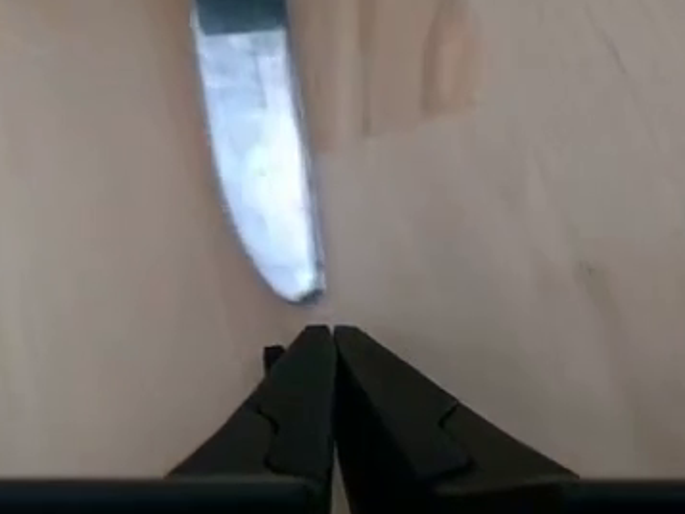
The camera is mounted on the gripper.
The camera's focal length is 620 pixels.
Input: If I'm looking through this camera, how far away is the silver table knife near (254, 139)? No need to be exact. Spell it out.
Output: eleven centimetres
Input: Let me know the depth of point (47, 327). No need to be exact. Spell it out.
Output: eleven centimetres
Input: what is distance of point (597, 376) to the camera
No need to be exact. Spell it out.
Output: eleven centimetres
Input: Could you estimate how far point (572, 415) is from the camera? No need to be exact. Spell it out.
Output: ten centimetres
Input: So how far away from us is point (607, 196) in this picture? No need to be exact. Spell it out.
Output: eleven centimetres
